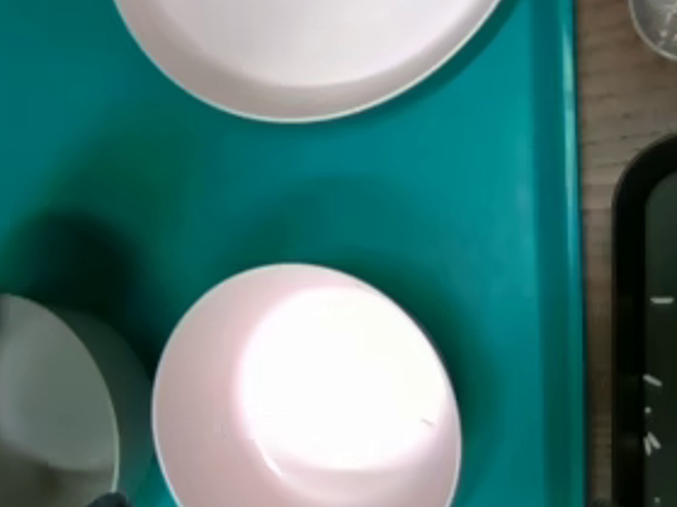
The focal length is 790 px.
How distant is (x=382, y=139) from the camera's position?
31.6 centimetres

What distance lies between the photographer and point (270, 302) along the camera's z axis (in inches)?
12.50

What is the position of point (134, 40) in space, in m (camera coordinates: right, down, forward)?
(-0.092, -0.097, 0.357)

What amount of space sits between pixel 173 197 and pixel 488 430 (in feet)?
0.553

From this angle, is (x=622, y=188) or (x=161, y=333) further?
(x=161, y=333)

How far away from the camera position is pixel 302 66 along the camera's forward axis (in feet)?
1.052

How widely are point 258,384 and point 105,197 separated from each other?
0.377 feet

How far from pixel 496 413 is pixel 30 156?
0.248 metres

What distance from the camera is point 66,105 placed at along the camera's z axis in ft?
1.220

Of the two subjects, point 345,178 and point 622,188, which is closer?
point 622,188

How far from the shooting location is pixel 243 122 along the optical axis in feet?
1.111

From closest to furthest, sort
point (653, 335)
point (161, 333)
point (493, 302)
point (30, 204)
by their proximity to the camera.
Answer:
point (653, 335)
point (493, 302)
point (161, 333)
point (30, 204)

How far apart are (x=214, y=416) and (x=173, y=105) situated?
13.7 centimetres

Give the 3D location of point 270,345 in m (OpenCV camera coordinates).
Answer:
(-0.028, 0.038, 0.328)

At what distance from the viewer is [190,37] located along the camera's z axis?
33.4 cm

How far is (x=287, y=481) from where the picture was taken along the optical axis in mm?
329

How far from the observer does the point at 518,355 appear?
30.1cm

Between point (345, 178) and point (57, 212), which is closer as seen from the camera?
point (345, 178)

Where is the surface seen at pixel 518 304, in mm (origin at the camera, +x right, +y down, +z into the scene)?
(69, 19, 300)

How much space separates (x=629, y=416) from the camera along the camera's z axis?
28.7 centimetres

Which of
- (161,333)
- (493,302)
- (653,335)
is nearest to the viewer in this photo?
(653,335)

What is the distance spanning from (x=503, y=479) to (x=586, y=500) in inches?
1.28

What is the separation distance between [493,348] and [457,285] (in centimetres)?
2.8
